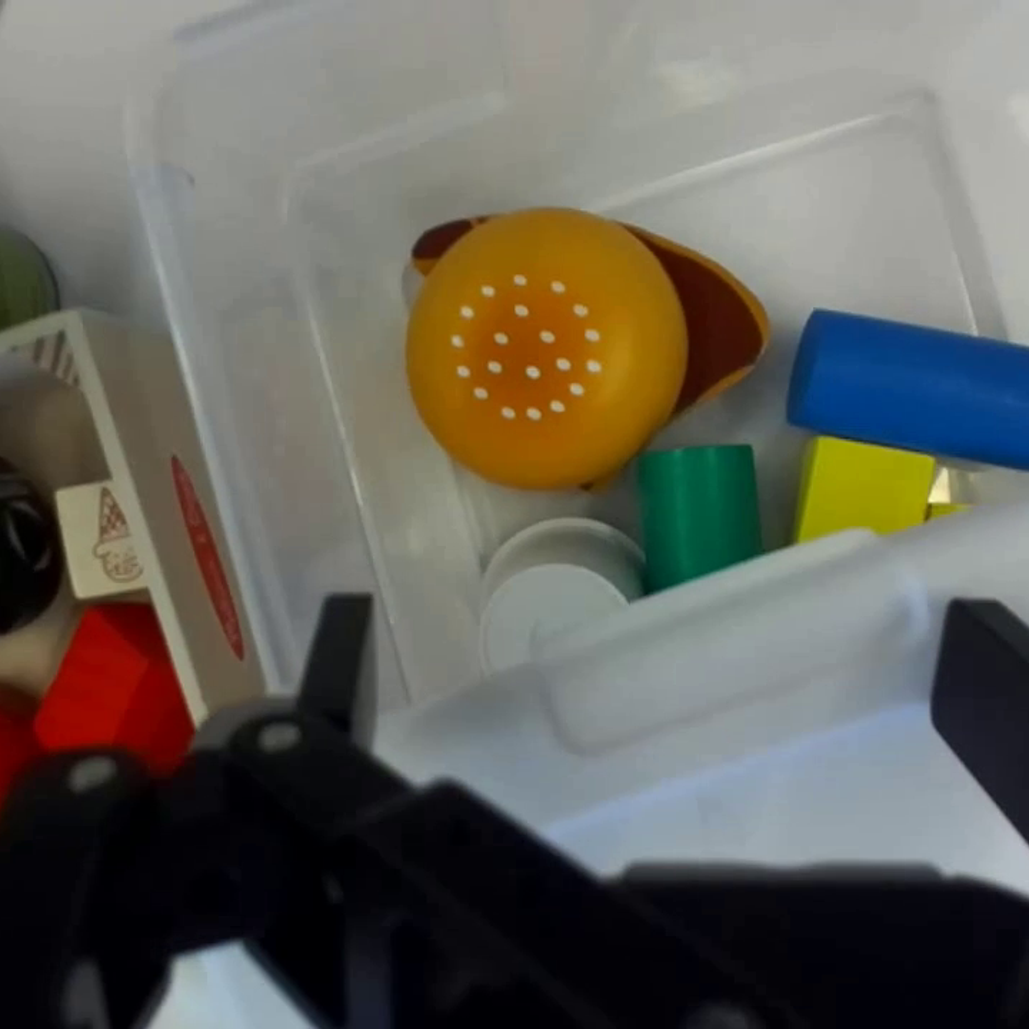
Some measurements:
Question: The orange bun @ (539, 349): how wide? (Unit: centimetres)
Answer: I'd say 7.0 centimetres.

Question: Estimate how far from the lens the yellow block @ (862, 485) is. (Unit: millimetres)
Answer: Estimated at 258 millimetres.

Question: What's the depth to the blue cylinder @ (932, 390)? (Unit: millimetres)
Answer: It's about 244 millimetres away.

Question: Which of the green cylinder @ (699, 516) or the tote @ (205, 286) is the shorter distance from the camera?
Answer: I'd say the tote.

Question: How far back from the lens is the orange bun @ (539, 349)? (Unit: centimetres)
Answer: The orange bun @ (539, 349) sits about 25.3 centimetres away.

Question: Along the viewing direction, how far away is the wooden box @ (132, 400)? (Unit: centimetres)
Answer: 25.2 centimetres from the camera.

